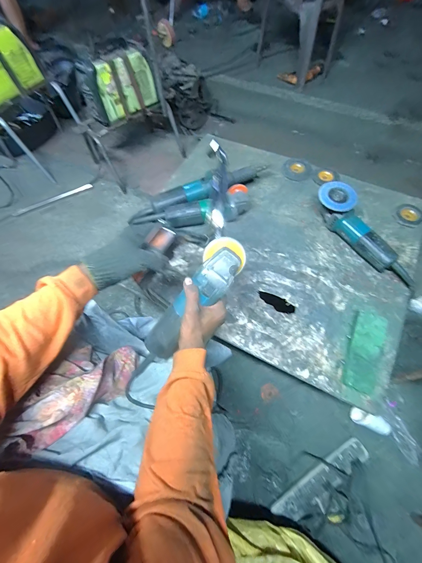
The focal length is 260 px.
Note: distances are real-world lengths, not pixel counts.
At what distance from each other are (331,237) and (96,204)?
1.104 m

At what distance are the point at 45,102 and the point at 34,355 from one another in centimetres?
176.1

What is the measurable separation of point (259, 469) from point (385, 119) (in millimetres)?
2068

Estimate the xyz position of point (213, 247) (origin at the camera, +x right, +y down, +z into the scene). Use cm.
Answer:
(0.4, -6.7, 50.5)

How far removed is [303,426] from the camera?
0.869 m

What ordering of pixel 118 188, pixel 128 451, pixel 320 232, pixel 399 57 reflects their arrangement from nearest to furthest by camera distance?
pixel 128 451 < pixel 320 232 < pixel 118 188 < pixel 399 57

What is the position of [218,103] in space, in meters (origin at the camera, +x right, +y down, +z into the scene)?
(0.052, -1.262, 1.812)

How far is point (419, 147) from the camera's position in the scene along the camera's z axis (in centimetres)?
151.5

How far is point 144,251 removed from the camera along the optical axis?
17.76 inches

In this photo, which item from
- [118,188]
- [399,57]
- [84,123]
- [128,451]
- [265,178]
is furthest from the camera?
[399,57]

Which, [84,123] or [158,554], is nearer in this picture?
[158,554]

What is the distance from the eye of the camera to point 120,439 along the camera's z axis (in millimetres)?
413

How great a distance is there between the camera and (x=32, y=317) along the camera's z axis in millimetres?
372

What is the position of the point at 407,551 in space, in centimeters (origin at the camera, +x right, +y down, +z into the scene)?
(58.7, 80.4, 76.1)

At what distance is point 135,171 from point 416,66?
216.5 cm

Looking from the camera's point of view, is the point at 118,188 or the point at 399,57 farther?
the point at 399,57

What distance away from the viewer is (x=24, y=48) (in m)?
1.033

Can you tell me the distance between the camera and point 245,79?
1898 millimetres

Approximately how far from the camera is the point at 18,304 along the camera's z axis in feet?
1.248

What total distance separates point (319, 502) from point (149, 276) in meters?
0.828

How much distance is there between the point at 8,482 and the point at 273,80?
2416mm

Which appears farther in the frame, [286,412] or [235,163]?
[286,412]

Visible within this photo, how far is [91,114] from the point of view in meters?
1.129
